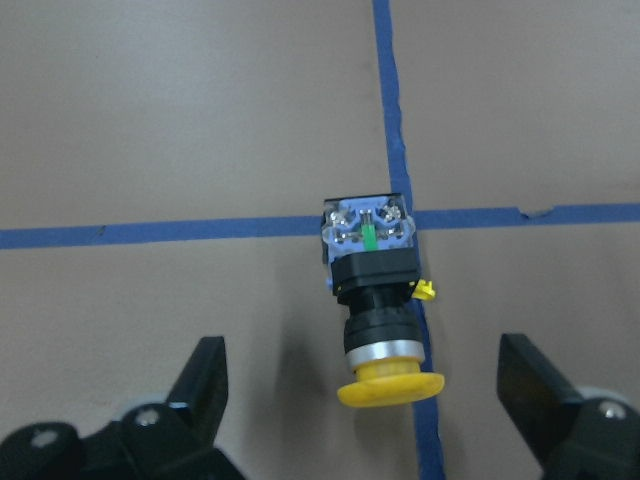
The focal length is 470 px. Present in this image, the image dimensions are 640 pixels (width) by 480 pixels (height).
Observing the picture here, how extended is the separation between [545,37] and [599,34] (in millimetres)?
31

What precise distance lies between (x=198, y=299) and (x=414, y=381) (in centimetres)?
9.8

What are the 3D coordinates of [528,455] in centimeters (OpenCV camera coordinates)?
(7.6, 8.3, 17.8)

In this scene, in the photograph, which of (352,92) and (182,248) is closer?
(182,248)

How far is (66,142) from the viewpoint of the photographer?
9.13 inches

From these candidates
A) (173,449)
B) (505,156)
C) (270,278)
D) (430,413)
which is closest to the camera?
(173,449)

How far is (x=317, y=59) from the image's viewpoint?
0.829 feet

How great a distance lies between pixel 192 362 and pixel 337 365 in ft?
0.249

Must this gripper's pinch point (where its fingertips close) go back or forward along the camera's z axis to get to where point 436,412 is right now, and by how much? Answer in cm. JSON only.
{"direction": "forward", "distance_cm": 2.5}

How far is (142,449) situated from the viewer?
0.298 feet

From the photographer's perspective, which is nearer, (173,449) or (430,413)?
(173,449)

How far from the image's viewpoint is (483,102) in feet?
0.793

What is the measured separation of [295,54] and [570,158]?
0.152m

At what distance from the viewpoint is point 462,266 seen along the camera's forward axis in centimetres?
20.7

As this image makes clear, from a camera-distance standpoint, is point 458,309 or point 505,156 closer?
point 458,309

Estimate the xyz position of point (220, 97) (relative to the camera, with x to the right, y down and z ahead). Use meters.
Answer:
(-0.056, -0.073, 0.243)

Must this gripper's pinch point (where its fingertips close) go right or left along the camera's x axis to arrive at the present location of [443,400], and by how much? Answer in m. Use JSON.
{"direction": "right", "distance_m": 0.034}

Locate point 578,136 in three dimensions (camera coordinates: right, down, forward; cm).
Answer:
(12.5, -5.1, 23.4)

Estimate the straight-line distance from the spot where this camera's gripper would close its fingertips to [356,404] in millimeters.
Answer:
19

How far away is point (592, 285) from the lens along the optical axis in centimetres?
20.4

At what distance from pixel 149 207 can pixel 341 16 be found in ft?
0.496

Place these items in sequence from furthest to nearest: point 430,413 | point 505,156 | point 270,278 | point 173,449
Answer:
point 505,156, point 270,278, point 430,413, point 173,449

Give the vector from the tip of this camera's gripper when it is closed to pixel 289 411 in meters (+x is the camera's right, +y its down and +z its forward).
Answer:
(-0.027, 0.030, 0.025)

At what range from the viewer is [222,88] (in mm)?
245

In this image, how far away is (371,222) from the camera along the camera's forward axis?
18.6 cm

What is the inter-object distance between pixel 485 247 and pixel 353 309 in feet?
0.237

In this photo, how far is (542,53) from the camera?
254 mm
